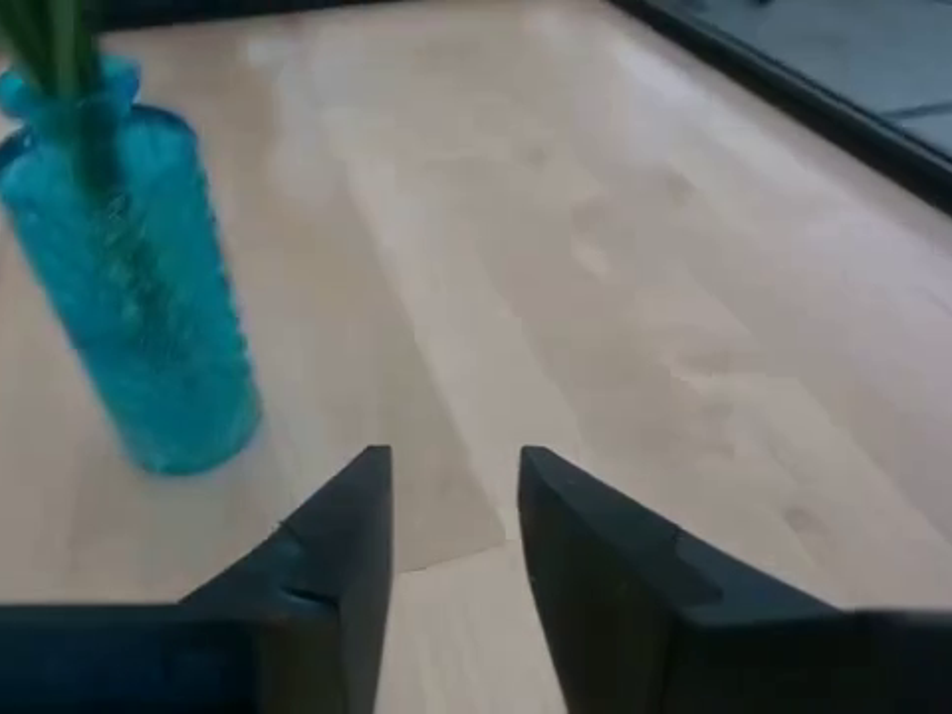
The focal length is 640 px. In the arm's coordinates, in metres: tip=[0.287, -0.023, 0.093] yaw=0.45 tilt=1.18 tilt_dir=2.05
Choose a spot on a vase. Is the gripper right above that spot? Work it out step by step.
Vase: pixel (98, 171)
Going straight down, the gripper lands at: (454, 693)
Offset right in the image ≈ -0.087 m
Offset up in the image ≈ 0.083 m
Image right, in the arm's axes = (cos(yaw), sin(yaw)) = (cos(0.45), sin(0.45)) = (0.900, 0.435)
Image up, in the arm's axes = (-sin(yaw), cos(yaw)) = (-0.435, 0.900)
Move = offset right × image right + offset up × image up = -0.087 × (0.900, 0.435) + 0.083 × (-0.435, 0.900) = (-0.114, 0.037) m
Goal = tip + move = (0.287, -0.023) + (-0.114, 0.037) = (0.173, 0.014) m
Length of the move = √((-0.114)² + 0.037²) = 0.120 m
Lined up (within 0.02 m)? 0.120 ≥ 0.02, so no
